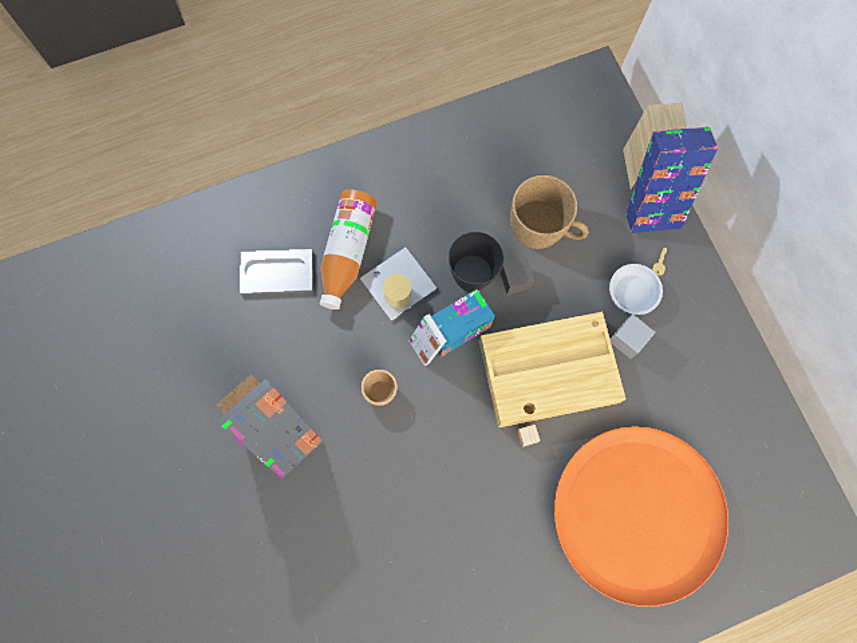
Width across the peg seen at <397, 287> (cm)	4.2
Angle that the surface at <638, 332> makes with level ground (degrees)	0
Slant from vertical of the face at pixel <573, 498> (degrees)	88
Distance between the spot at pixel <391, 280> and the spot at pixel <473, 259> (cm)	14.3
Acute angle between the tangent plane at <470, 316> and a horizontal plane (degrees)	0
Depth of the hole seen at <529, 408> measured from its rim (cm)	2.5
